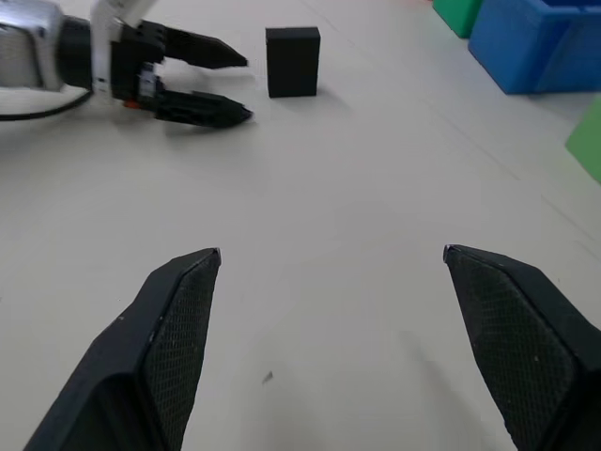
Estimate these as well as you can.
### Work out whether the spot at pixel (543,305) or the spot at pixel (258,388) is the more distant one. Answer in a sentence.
Given the spot at pixel (543,305) and the spot at pixel (258,388), the farther one from the lens is the spot at pixel (258,388).

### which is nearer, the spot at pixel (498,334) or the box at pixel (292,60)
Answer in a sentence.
Between the spot at pixel (498,334) and the box at pixel (292,60), the lens is nearest to the spot at pixel (498,334).

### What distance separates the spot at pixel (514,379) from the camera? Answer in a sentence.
The range from the camera to the spot at pixel (514,379) is 7.1 centimetres.

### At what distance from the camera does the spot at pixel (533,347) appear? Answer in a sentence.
Seen from the camera, the spot at pixel (533,347) lies at a depth of 6.5 centimetres.

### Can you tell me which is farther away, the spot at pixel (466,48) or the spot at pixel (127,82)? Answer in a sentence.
Between the spot at pixel (127,82) and the spot at pixel (466,48), the one that lies farther from the camera is the spot at pixel (466,48).

